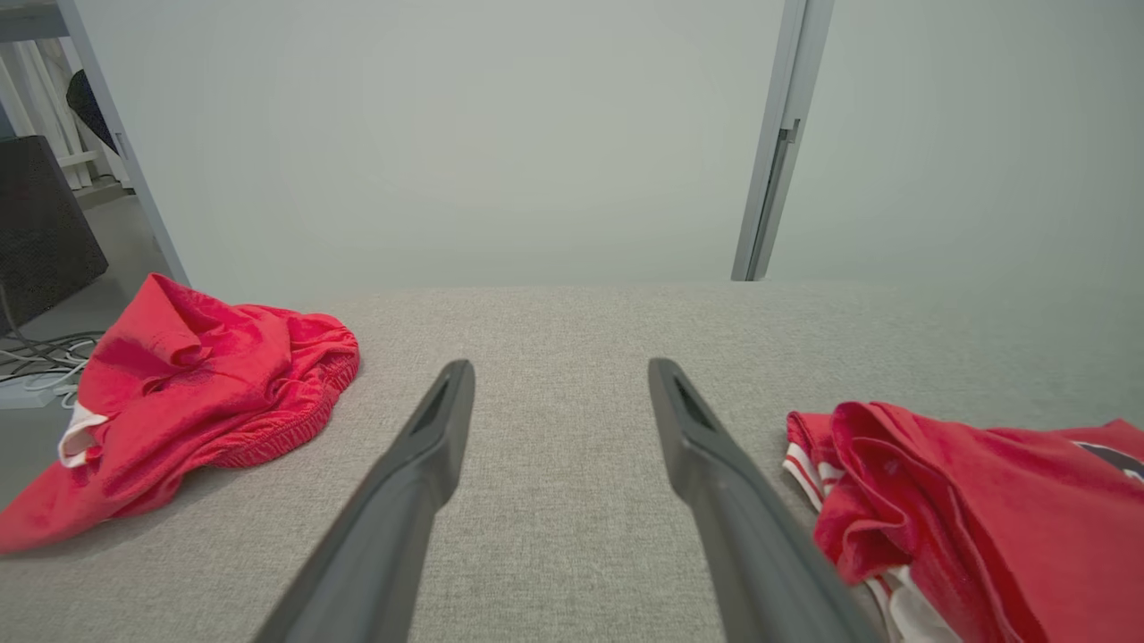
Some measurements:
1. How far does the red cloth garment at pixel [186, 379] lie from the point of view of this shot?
Roughly 0.248 metres.
